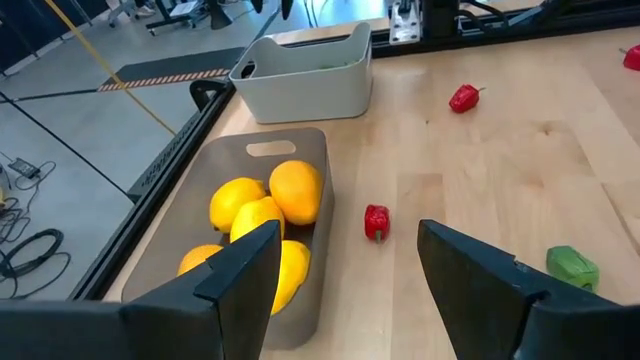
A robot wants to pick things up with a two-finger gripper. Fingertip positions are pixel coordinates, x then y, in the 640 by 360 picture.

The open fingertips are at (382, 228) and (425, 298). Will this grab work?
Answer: No

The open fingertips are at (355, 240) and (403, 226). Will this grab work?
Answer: Yes

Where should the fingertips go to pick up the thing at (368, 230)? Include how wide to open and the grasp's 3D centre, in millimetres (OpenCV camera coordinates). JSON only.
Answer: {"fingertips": [[355, 229], [401, 226]], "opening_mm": 44, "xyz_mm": [54, 44, 318]}

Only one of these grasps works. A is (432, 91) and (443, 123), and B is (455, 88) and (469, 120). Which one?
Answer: B

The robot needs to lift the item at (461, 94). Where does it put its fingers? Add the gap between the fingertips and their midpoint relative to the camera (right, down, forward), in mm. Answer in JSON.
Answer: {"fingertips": [[448, 98], [477, 110]], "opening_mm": 45, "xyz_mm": [180, -102, 416]}

